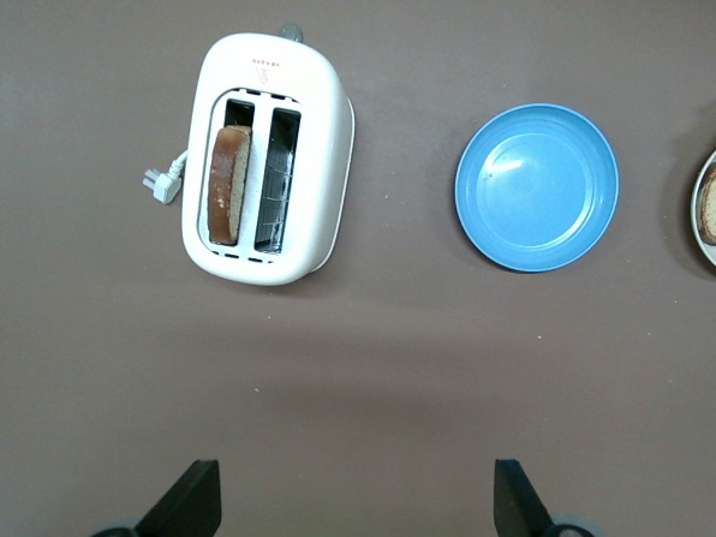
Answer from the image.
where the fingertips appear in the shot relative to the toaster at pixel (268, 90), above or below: below
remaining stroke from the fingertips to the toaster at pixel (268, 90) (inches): 10.3
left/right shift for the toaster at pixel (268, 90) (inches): 3.8 to the left
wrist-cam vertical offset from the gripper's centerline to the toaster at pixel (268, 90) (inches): 8.6 up
